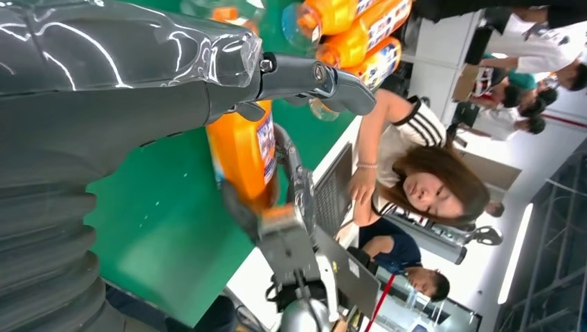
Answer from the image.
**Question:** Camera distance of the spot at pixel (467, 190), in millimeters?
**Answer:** Approximately 902 mm.

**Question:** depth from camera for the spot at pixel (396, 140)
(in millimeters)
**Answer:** Approximately 983 mm.

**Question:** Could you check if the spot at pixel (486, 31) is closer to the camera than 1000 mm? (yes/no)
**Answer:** No.

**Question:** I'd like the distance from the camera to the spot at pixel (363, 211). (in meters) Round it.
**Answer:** Approximately 1.12 m.

